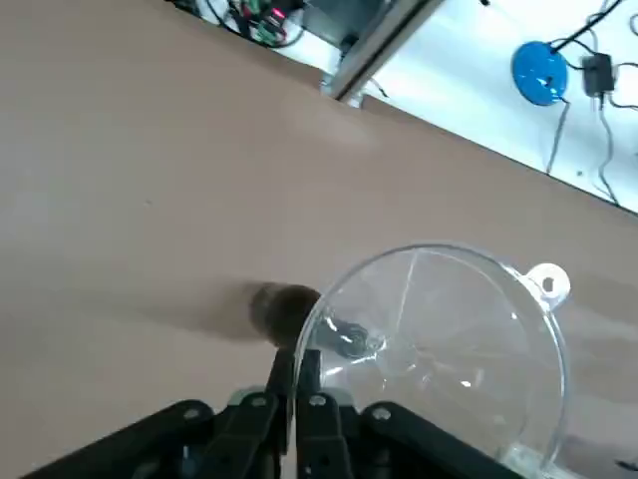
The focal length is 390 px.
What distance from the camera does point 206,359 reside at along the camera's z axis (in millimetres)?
559

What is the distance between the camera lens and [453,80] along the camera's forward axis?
74.5 cm

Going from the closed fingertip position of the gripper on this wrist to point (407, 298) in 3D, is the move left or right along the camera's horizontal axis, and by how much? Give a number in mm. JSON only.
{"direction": "right", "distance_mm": 49}

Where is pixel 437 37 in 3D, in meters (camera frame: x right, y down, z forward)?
(0.225, -0.400, 0.741)

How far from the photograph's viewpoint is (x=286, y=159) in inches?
24.50

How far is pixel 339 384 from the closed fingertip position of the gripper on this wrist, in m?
0.021

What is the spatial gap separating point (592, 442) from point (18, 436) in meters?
0.995

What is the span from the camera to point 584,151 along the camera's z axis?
33.28 inches

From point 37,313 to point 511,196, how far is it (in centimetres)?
81.8

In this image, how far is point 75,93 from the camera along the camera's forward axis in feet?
1.740

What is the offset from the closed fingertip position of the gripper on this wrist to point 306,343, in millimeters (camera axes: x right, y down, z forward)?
(2, -10, 3)

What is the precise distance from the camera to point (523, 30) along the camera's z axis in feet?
2.680

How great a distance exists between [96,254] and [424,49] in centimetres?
66.4

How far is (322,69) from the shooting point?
0.655 meters

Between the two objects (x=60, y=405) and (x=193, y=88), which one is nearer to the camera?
(x=60, y=405)

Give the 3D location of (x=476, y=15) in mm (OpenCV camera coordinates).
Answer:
(315, -465, 777)

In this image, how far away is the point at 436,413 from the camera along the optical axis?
0.598ft

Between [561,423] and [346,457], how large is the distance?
0.143 m

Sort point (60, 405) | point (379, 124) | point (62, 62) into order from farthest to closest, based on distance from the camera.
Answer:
point (379, 124)
point (62, 62)
point (60, 405)

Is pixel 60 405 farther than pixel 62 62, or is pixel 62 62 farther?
pixel 62 62

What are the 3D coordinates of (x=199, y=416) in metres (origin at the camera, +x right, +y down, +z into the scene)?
(-0.032, 0.046, 0.103)

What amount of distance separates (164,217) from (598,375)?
90.2 cm

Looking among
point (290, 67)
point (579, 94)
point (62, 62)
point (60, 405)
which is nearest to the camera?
point (60, 405)

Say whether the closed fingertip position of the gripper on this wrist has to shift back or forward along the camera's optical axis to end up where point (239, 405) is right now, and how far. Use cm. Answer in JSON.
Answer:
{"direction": "back", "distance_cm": 4.9}

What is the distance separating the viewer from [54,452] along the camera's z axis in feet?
1.605

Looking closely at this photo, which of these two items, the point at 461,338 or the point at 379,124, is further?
the point at 379,124

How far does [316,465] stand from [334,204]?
1.896 feet
